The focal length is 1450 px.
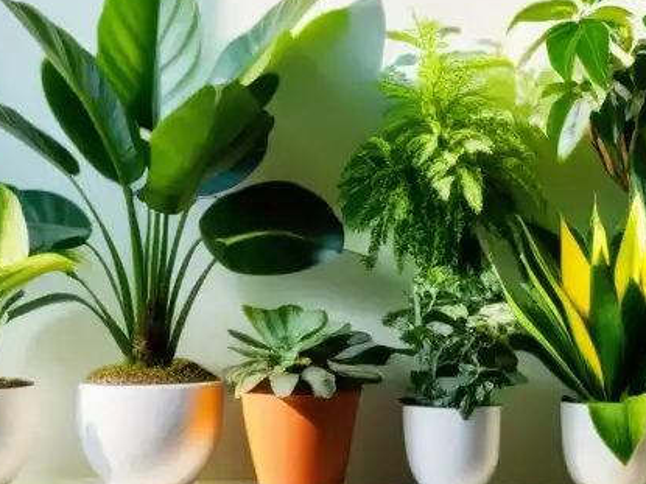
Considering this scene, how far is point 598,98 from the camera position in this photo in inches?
91.6

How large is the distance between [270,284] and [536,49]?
0.62 m

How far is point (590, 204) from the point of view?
8.35ft

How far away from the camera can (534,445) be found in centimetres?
255

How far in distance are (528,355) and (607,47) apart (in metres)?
0.61

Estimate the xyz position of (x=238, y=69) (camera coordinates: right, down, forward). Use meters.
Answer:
(-0.14, -0.29, 2.41)

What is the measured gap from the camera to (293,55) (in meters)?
2.56

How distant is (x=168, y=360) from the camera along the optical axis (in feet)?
8.02

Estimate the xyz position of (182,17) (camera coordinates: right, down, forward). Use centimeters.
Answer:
(-23, -38, 243)

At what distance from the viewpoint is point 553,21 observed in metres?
2.49

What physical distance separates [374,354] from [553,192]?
0.45 m

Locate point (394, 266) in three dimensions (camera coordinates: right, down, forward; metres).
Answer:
(0.13, 0.04, 2.58)

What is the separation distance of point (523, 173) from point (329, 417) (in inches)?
20.3

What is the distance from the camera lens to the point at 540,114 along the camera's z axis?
2.40 m

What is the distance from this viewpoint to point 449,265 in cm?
238

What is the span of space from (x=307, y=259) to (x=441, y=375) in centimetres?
30

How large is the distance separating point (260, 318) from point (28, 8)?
0.61 m

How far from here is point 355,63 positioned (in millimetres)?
2550
